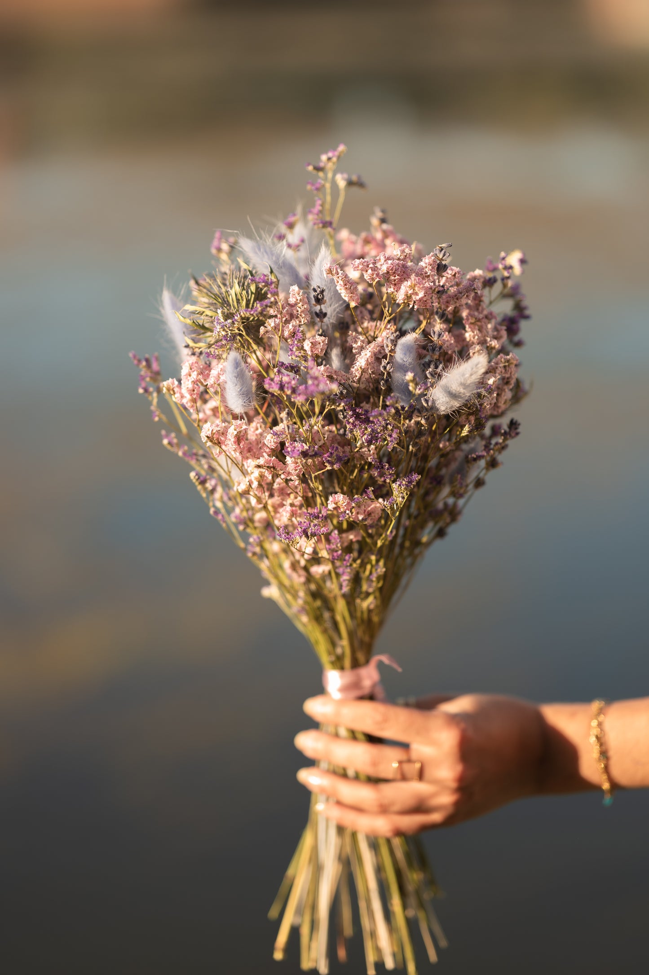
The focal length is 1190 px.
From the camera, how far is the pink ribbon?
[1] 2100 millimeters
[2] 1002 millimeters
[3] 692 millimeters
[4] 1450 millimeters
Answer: [3] 692 millimeters
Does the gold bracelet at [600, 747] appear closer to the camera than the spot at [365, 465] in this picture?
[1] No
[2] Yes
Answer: [1] No
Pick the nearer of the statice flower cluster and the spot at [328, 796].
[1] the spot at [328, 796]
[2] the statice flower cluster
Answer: [2] the statice flower cluster
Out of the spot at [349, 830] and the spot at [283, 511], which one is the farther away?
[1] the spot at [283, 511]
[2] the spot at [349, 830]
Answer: [2] the spot at [349, 830]
